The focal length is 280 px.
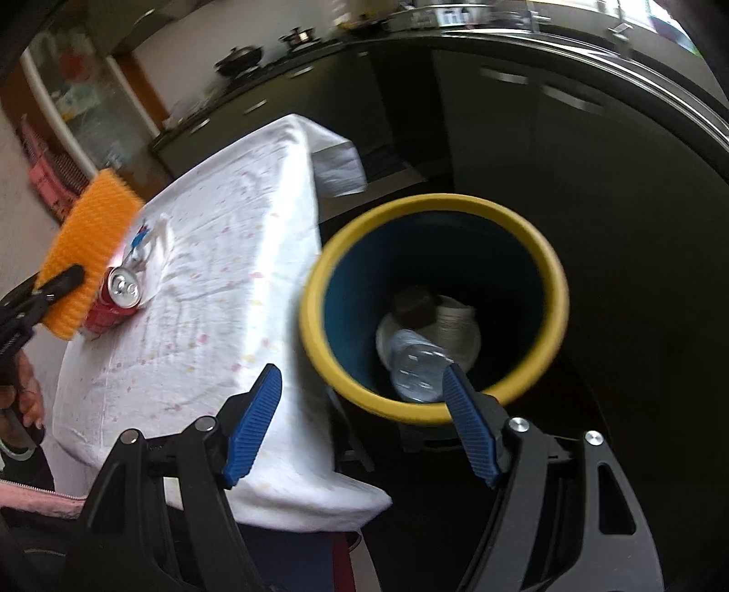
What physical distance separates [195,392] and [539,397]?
32.13 inches

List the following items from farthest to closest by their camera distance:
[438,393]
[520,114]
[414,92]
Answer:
1. [414,92]
2. [520,114]
3. [438,393]

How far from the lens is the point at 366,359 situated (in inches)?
13.56

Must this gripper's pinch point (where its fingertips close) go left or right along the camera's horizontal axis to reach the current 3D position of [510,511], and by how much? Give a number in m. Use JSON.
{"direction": "right", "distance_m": 0.031}

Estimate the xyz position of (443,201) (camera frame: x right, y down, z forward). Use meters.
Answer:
(0.088, -0.104, 0.279)

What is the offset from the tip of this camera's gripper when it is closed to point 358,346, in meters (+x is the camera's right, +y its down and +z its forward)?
(-0.005, 0.022, 0.207)

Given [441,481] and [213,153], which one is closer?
[441,481]

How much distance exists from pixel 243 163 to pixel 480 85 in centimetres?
56.1

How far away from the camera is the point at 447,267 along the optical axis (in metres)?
0.334

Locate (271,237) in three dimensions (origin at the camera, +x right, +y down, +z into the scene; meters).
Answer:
(-0.089, -0.061, 0.265)

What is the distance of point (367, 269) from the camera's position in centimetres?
32.5

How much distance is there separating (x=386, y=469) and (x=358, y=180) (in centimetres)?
76.1

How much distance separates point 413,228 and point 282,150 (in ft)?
0.825

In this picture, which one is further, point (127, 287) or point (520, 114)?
point (520, 114)

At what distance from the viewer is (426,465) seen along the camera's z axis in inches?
26.33

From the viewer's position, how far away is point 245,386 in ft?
0.582

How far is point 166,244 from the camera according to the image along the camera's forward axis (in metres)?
0.306

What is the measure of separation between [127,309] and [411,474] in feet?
2.503

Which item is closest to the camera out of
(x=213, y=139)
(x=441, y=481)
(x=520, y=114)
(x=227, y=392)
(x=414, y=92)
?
(x=227, y=392)

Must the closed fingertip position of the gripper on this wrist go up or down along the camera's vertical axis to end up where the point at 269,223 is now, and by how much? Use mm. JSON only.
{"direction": "up", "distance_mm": 114}

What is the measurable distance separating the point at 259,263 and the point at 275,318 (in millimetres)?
53

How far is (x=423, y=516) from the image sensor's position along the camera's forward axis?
22.96 inches

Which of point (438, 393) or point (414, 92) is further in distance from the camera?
point (414, 92)

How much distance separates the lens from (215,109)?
1.146 metres

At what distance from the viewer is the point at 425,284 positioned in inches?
14.24

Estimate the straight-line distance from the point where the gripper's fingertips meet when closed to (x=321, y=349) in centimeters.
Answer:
9.9

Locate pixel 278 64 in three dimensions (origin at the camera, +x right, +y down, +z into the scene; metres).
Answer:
(-0.474, -1.326, 1.122)
